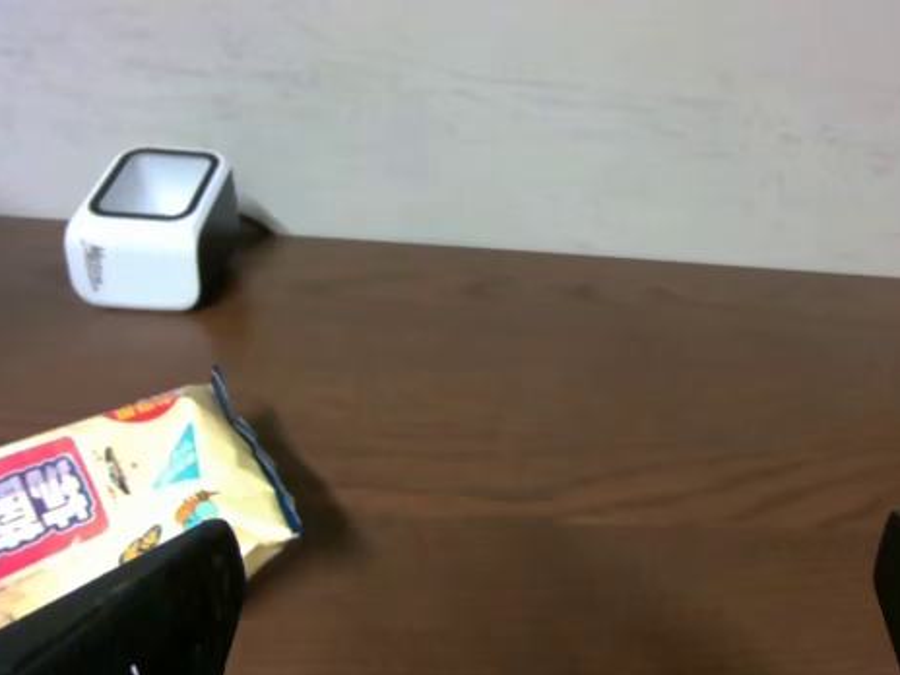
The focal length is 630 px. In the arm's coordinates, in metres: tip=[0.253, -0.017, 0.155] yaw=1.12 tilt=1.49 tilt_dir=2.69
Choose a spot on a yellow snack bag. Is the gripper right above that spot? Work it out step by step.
Yellow snack bag: at (63, 503)
Spot straight below the gripper: below the image
Offset right in the image: about -0.172 m
Offset up in the image: about 0.106 m
Image right, in the arm's axes = (cos(yaw), sin(yaw)) = (cos(1.12), sin(1.12)) = (0.436, 0.900)
Image up, in the arm's axes = (-sin(yaw), cos(yaw)) = (-0.900, 0.436)
Move = offset right * image right + offset up * image up = -0.172 * (0.436, 0.900) + 0.106 * (-0.900, 0.436) = (-0.170, -0.109) m
Goal = tip + move = (0.253, -0.017) + (-0.170, -0.109) = (0.083, -0.126) m
Distance to move = sqrt((-0.170)^2 + (-0.109)^2) = 0.202 m
Lined up (within 0.02 m)? 0.202 >= 0.02, so no
